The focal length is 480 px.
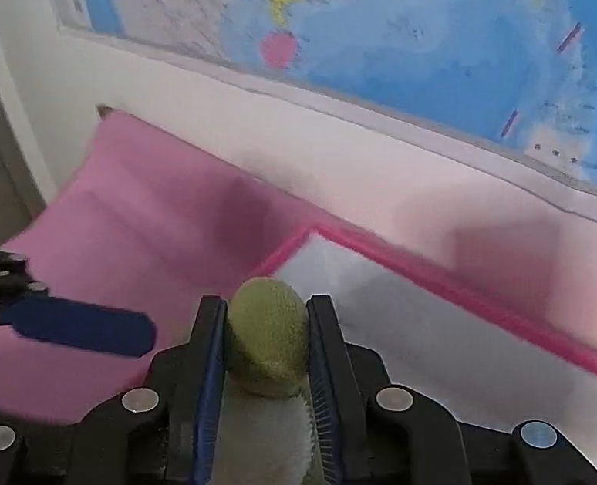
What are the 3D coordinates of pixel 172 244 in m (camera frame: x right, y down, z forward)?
(-0.115, 0.003, 0.429)

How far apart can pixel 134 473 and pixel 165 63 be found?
1.344 ft

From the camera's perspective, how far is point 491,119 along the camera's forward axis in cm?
20.6

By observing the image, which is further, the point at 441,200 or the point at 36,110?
the point at 36,110

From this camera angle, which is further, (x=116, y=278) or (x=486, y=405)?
(x=116, y=278)

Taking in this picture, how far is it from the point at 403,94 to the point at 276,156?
0.143 meters

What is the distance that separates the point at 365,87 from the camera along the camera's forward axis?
0.253m

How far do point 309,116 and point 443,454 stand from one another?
0.866 ft

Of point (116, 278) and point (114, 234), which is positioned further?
point (114, 234)

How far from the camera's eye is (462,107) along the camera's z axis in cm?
21.5

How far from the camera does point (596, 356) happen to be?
173 mm

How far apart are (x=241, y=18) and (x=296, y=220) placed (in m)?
0.150

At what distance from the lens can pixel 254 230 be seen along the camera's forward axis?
0.384 m

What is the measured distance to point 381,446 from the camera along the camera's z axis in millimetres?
78

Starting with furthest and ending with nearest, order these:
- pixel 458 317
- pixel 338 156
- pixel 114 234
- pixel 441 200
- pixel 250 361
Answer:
pixel 114 234, pixel 338 156, pixel 441 200, pixel 458 317, pixel 250 361

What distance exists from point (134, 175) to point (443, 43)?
37.1 centimetres

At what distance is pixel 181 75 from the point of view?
15.74 inches

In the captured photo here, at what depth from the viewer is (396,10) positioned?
207 mm

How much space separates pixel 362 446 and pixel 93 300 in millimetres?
360

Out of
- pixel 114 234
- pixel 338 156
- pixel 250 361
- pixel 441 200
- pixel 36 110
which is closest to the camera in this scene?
pixel 250 361

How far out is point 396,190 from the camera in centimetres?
28.6

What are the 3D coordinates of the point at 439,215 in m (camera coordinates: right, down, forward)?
(0.082, -0.015, 0.271)

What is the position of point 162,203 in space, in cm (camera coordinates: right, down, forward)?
(-13.3, -3.7, 45.4)
